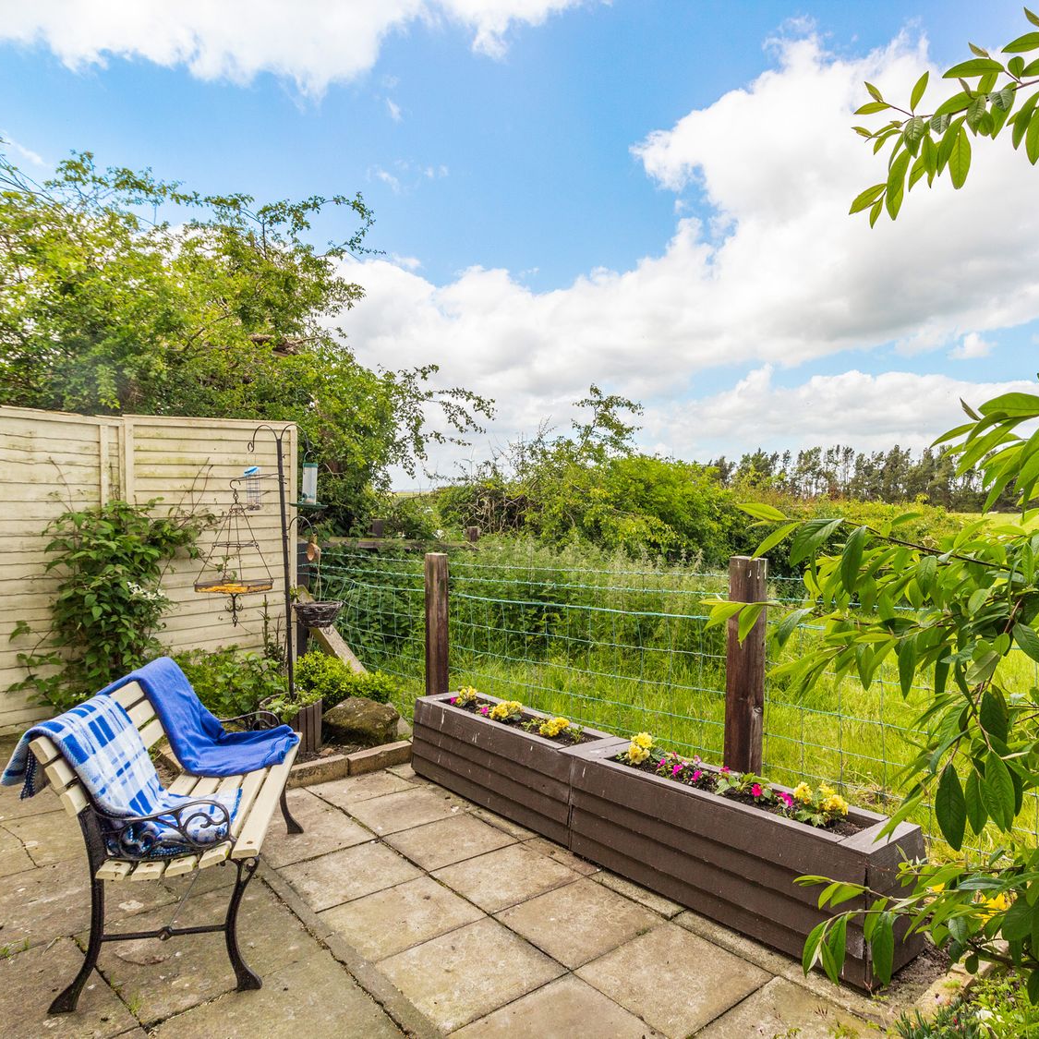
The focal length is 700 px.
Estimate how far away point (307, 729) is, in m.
4.289
